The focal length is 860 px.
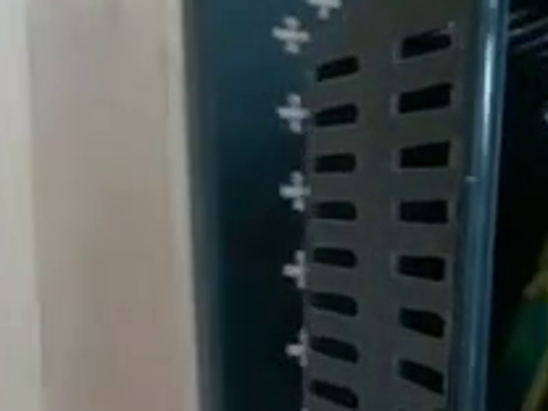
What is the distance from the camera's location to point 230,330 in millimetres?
169

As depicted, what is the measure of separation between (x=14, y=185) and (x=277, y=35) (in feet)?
0.519

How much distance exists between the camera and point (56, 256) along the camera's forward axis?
310 millimetres

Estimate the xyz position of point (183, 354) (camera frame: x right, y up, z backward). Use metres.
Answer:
(-0.033, -0.056, -0.321)

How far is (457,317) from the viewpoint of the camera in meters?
0.098

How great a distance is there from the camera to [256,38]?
0.179 metres

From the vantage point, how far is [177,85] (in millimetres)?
335

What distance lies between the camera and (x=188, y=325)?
323 millimetres

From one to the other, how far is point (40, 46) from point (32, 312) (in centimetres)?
9.3

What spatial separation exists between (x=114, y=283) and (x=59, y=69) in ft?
0.253

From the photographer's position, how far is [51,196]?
0.312 m

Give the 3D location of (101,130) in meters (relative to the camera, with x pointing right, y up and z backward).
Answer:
(-0.060, 0.026, -0.322)

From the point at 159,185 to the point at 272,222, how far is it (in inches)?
6.25

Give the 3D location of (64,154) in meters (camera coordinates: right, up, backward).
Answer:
(-0.072, 0.017, -0.316)

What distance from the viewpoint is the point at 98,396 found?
0.308 meters

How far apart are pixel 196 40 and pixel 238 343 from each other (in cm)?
6.0

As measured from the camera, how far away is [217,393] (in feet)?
0.551

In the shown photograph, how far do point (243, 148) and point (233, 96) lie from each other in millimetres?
10
